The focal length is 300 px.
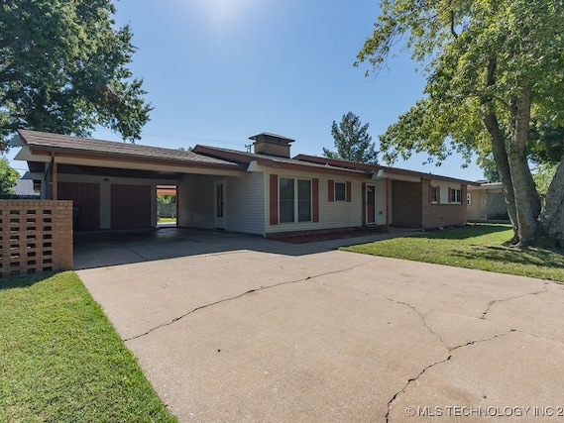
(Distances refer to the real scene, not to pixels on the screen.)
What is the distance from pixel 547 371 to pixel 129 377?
331 centimetres

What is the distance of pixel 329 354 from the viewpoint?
9.08 feet

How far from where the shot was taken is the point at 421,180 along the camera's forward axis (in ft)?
50.7

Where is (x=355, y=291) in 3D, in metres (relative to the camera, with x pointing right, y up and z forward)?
(1.13, -1.25, 4.76)

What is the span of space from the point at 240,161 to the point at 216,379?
32.0 ft

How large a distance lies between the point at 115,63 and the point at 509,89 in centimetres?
1843

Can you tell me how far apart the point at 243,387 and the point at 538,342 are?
116 inches

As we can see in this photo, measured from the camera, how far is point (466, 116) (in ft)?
33.7

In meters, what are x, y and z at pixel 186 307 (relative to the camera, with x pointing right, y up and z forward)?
(-1.25, -1.26, 3.90)

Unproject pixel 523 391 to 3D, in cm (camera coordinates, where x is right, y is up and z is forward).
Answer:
(174, -130, 227)

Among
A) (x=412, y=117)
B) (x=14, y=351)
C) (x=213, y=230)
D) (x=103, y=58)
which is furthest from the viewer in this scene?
(x=103, y=58)

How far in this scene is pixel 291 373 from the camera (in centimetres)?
243

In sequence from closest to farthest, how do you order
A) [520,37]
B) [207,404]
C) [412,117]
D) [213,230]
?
1. [207,404]
2. [520,37]
3. [412,117]
4. [213,230]

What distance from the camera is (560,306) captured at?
4.21 metres

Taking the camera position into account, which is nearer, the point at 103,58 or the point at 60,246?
the point at 60,246

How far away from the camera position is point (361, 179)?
14259 mm

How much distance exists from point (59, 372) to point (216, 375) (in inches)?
47.5

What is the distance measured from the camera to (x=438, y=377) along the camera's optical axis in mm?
2421

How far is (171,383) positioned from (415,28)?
13377 millimetres

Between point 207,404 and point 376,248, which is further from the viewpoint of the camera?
point 376,248

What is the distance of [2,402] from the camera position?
1912 millimetres

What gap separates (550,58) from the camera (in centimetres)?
667
